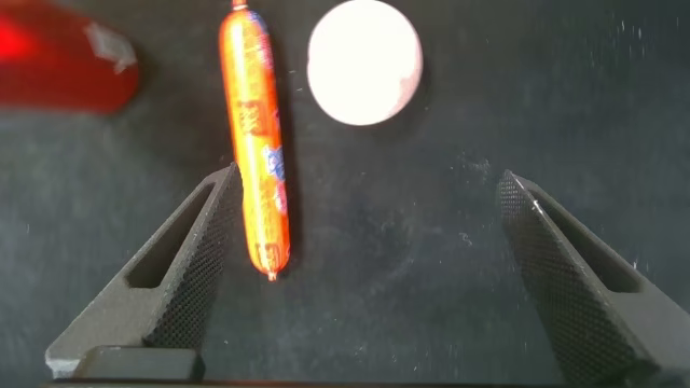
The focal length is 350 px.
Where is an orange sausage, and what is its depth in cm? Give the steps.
Location: (245, 47)
Edge pixels: (233, 143), (280, 137)
Span in the image = sqrt((280 - 233)**2 + (143 - 137)**2) = 47 px
Physical span ~ 2.9 cm
Distance = focal length * physical span / span in the image = 350 * 2.9 / 47 = 21.6 cm
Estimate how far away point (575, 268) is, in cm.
8.3
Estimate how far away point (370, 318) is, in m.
0.27
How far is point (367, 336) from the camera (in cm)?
27.1
